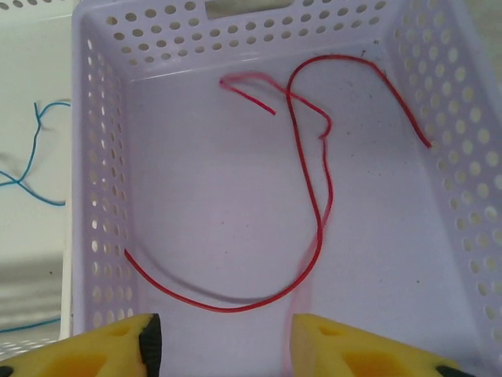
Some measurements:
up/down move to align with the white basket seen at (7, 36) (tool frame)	up: 73 millimetres
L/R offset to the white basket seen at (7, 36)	left: 218 millimetres
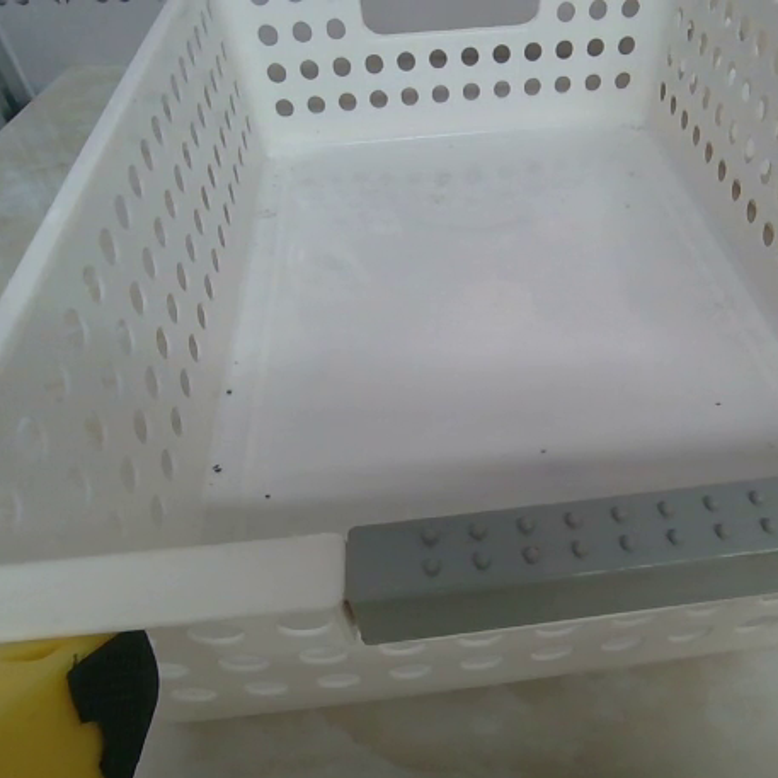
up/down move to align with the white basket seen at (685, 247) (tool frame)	up: 16 millimetres
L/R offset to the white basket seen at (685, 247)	right: 78 millimetres
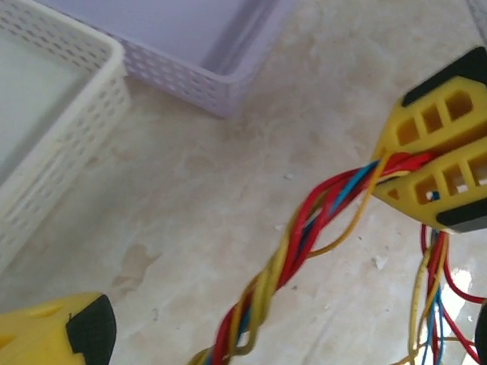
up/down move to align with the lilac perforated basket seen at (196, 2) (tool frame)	up: 49 millimetres
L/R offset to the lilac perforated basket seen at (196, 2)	left: 112 millimetres
